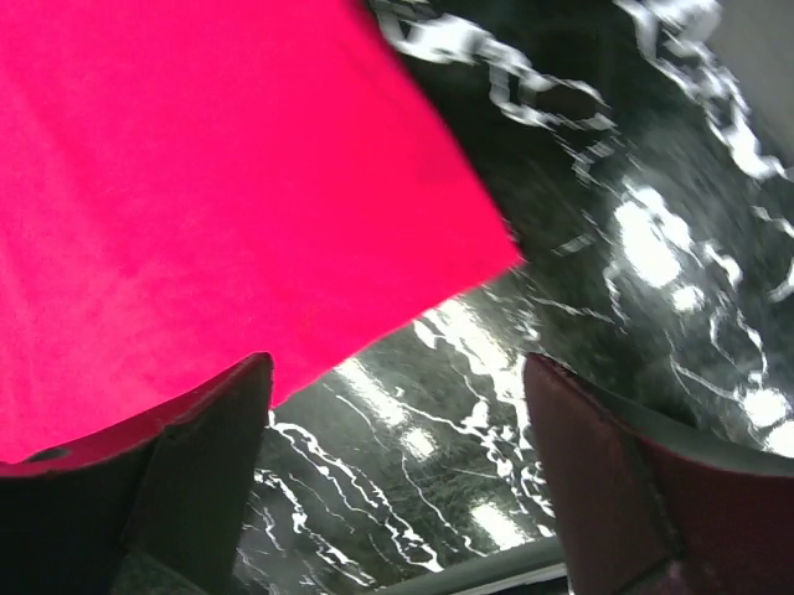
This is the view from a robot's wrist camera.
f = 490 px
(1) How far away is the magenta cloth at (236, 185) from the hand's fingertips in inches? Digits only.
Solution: 5.3
